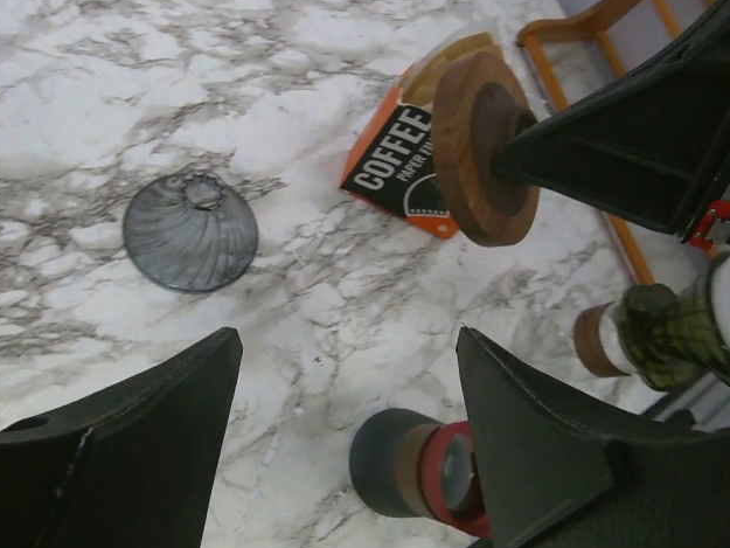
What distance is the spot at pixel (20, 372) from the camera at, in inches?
12.5 inches
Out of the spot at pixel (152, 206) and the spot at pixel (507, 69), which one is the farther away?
the spot at pixel (152, 206)
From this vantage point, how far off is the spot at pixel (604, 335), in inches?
15.8 inches
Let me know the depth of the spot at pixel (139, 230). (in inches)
14.8 inches
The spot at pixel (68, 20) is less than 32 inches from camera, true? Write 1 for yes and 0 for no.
1
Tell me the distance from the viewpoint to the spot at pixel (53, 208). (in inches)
14.0 inches
